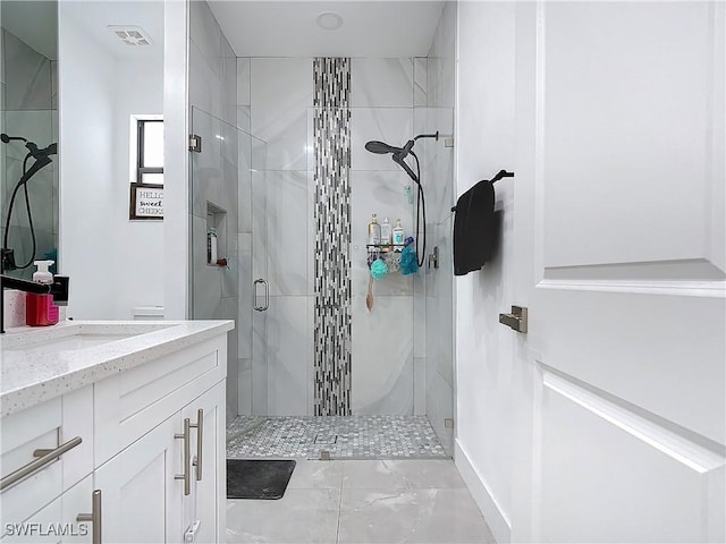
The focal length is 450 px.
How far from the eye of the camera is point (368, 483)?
87.0 inches

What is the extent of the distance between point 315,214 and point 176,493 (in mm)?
2368

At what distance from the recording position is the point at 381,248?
10.5ft

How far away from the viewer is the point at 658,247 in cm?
60

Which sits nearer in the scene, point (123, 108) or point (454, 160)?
point (454, 160)

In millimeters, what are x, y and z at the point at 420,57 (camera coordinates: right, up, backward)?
(418, 1569, -3285)

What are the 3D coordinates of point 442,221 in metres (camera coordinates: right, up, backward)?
(0.47, 0.30, -2.67)

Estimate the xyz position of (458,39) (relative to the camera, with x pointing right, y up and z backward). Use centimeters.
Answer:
(50, 121, -234)

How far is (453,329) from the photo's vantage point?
2.47 metres

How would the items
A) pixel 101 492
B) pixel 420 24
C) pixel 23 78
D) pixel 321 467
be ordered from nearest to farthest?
pixel 101 492 → pixel 23 78 → pixel 321 467 → pixel 420 24

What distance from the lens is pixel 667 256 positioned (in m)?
0.58

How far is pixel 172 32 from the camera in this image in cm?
238

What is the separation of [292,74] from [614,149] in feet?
10.0

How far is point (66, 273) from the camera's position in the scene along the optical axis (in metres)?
2.22

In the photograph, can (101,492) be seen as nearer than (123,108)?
Yes

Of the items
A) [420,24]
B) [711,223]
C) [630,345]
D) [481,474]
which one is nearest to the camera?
[711,223]

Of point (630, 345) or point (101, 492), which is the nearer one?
point (630, 345)

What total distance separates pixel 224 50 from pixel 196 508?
9.25 feet

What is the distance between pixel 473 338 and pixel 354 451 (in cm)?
106

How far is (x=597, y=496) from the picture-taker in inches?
29.3

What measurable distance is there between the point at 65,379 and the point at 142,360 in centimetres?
23

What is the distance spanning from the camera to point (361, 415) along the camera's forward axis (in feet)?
10.7

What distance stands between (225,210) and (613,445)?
103 inches
